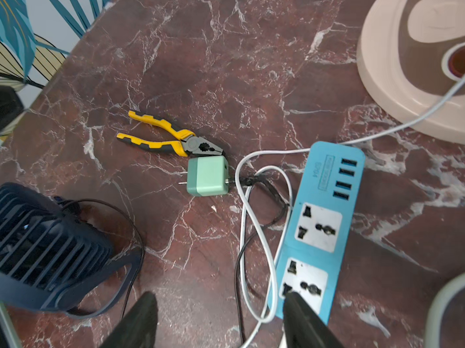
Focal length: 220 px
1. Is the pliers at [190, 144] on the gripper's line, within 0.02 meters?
Nope.
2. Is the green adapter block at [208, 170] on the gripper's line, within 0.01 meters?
Nope.
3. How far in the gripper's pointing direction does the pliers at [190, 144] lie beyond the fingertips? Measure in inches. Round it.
8 inches.
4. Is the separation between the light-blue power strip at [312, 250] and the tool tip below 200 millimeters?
Yep.
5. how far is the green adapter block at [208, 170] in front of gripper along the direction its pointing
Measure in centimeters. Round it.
17 centimeters.
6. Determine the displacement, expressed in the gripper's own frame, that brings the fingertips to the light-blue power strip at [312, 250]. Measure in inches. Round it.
3 inches to the right, 2 inches down, 3 inches forward.
